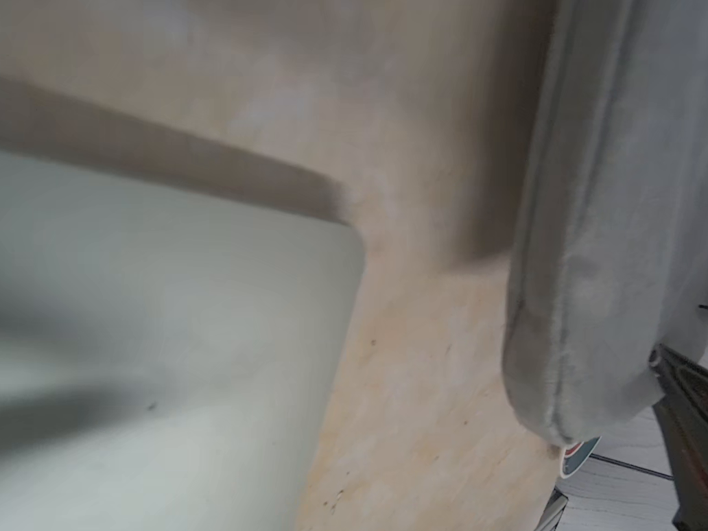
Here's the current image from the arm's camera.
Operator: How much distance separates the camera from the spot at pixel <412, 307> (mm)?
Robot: approximately 178 millimeters
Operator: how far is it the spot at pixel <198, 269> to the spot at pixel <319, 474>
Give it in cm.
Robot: approximately 10.4 centimeters
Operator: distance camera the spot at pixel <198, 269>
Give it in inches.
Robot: approximately 4.2 inches
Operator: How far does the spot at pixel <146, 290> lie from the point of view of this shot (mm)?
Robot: approximately 101 millimeters
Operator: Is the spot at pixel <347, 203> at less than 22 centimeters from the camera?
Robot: yes
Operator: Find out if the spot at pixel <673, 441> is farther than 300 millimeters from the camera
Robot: no
